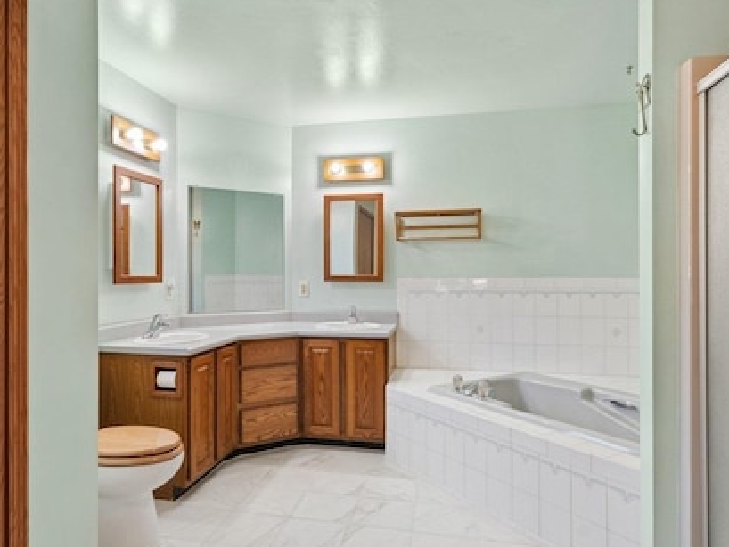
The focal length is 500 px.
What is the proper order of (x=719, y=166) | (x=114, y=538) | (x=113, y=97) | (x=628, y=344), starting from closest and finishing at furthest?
(x=719, y=166)
(x=114, y=538)
(x=113, y=97)
(x=628, y=344)

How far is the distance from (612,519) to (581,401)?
3.94 feet

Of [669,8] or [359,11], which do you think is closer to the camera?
[669,8]

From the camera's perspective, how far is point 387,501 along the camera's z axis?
2.60 meters

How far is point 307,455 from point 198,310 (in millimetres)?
1244

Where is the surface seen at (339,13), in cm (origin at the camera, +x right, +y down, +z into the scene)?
(-12, -117, 224)

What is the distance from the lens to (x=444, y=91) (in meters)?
3.23

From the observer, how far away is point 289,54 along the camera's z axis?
264 centimetres

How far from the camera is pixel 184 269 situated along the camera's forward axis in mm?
3451

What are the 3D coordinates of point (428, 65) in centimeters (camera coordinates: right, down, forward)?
(35, -117, 281)

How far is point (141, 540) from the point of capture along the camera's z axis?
202 centimetres

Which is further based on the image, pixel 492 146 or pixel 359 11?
pixel 492 146

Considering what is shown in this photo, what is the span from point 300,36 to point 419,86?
95 centimetres

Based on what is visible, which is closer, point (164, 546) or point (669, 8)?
point (669, 8)

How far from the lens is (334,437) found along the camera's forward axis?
332cm

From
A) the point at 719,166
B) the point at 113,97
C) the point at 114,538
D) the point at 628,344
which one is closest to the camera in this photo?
the point at 719,166

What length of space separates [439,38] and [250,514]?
2512 millimetres

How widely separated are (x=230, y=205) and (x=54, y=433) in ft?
7.85

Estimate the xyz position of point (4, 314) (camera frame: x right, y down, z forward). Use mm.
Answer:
(-970, 110, 1298)

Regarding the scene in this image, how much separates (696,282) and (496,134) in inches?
90.7

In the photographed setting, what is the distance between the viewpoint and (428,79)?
302cm

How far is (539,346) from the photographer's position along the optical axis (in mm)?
3535

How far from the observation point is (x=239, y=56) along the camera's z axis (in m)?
2.64
